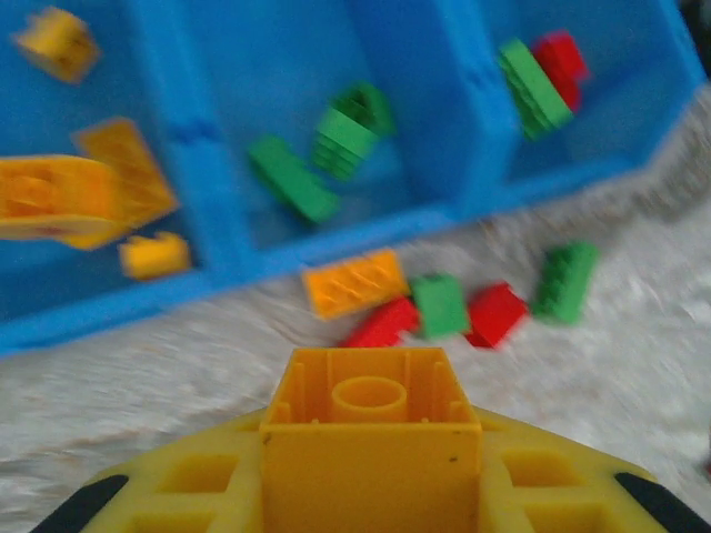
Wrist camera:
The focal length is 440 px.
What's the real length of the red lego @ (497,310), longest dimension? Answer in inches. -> 1.8 in
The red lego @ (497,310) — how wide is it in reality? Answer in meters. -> 0.033 m
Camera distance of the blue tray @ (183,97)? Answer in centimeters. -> 19.5 cm
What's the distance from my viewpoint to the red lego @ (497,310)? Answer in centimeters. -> 30.4 cm
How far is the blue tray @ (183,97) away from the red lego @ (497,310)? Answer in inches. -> 9.1 in
